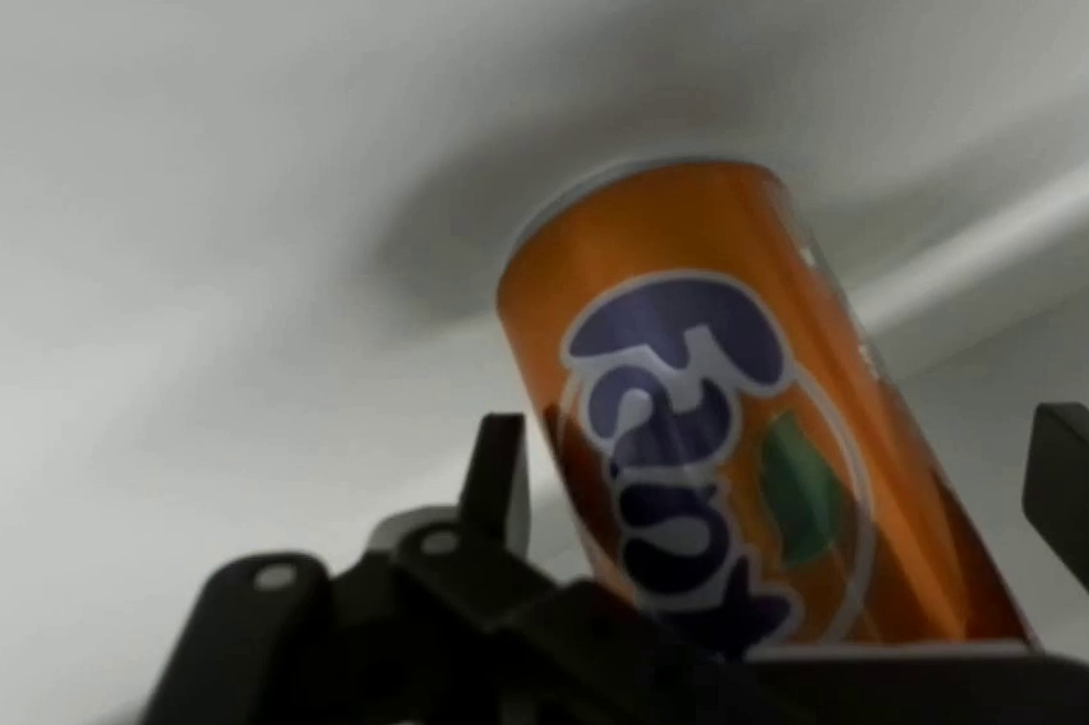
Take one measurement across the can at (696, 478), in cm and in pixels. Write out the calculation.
Physical size ≈ 5.5 cm
Edge pixels: (583, 542), (883, 375)
Apparent size = √((883 - 583)² + (542 - 375)²) = 343 px
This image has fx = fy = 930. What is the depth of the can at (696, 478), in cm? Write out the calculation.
Depth = focal length · physical size / apparent size = 930 · 5.5 / 343 = 14.9 cm
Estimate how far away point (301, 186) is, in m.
0.128
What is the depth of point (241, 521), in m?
0.230
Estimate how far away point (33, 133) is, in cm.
10.5
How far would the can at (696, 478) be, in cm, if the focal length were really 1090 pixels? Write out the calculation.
Depth = focal length · physical size / apparent size = 1090 · 5.5 / 343 = 17.5 cm
